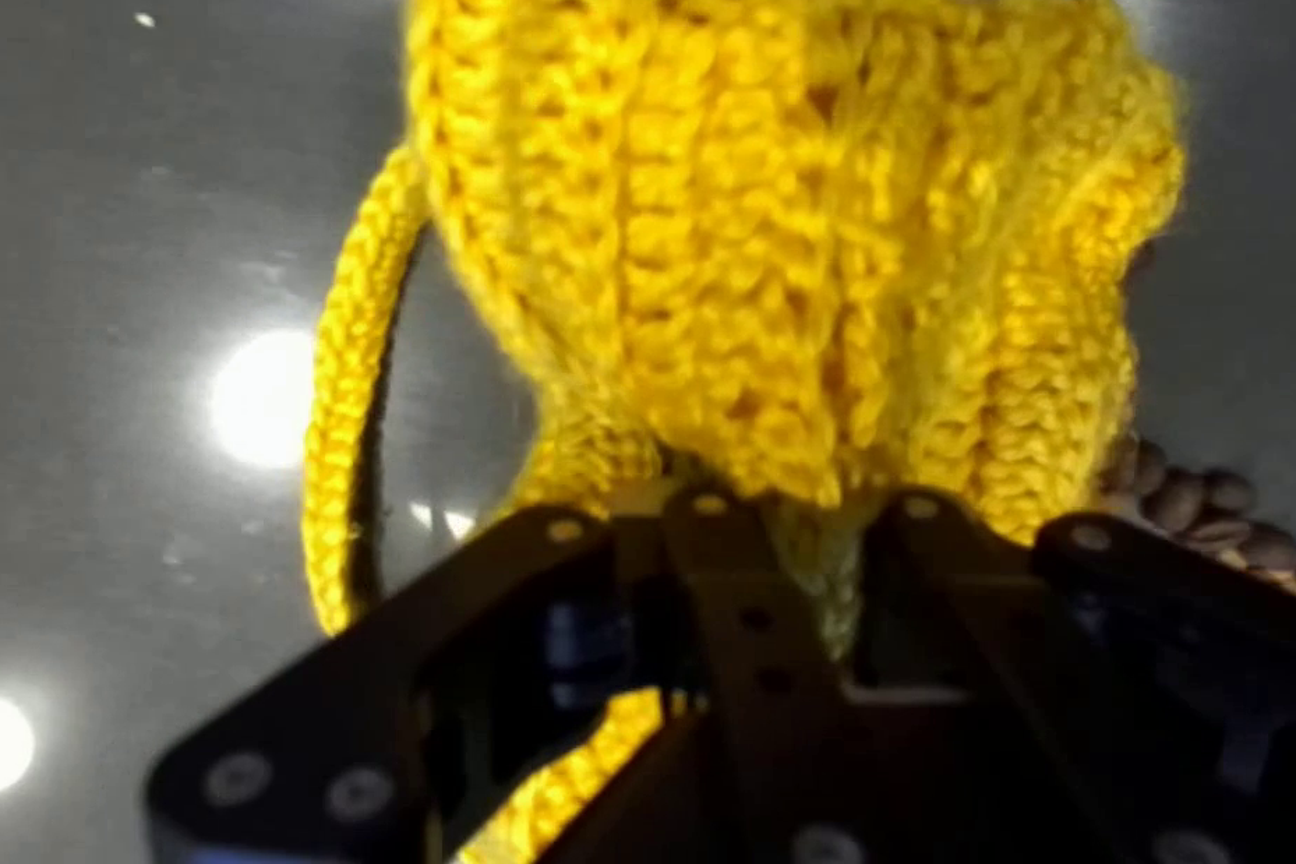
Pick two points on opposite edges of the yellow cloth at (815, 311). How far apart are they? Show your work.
Physical size ≈ 13.9 cm
Edge pixels: (360, 209), (1132, 383)
Size in pixels = √((1132 − 360)² + (383 − 209)²) = 791 px
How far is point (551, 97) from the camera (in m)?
0.14
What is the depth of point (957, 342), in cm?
14.3
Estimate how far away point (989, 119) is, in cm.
13.5
